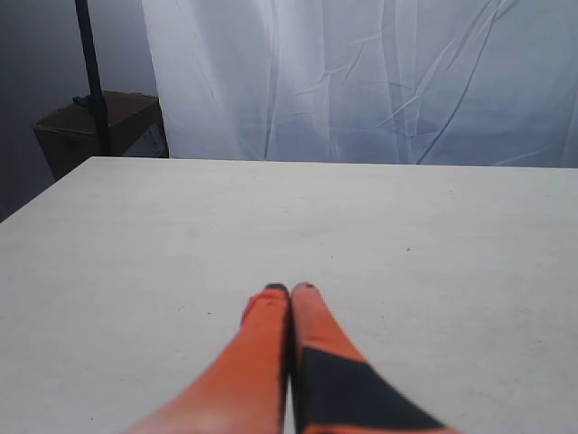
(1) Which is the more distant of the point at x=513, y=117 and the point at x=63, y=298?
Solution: The point at x=513, y=117 lies farther out.
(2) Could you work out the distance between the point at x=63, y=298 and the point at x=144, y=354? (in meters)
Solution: Somewhere around 0.121 m.
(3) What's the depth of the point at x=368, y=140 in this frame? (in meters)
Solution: 0.835 m from the camera.
